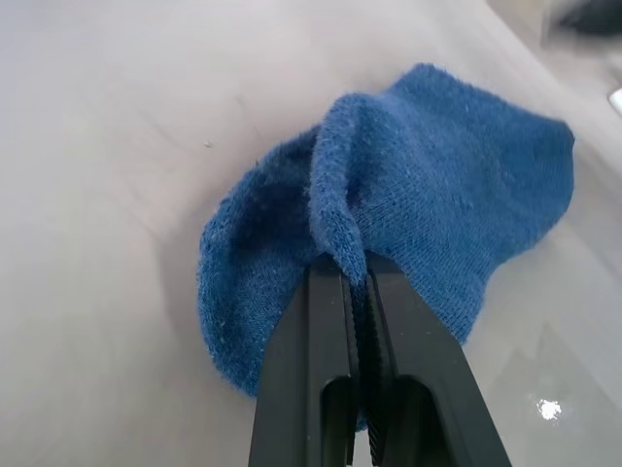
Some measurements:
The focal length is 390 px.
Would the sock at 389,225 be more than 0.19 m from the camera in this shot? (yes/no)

no

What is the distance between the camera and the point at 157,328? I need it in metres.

0.091

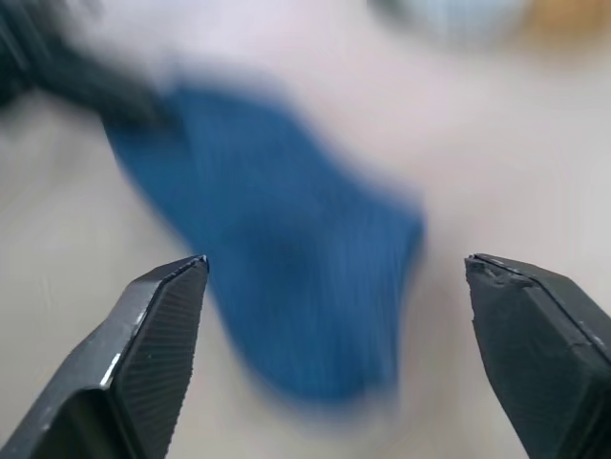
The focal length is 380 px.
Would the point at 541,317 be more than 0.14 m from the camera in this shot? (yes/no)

no

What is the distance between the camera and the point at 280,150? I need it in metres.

0.192

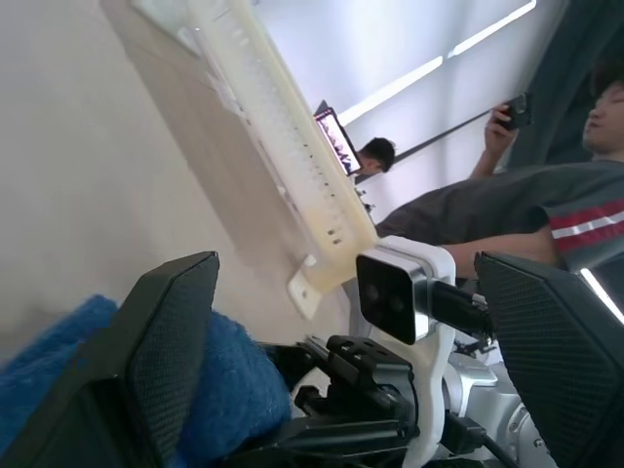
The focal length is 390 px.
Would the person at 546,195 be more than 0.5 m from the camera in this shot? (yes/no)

yes

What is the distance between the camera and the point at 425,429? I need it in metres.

0.181

